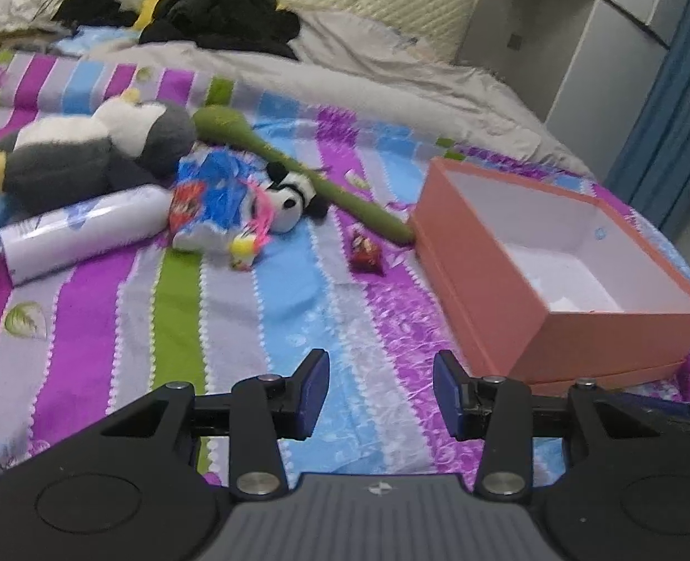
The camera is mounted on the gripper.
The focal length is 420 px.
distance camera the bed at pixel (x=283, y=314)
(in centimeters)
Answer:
40.4
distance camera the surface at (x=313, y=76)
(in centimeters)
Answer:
79.5
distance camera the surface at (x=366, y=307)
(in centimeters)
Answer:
43.8
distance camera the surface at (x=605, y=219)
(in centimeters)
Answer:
60.0
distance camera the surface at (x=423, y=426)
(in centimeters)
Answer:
33.6
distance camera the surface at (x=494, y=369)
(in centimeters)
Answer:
36.1
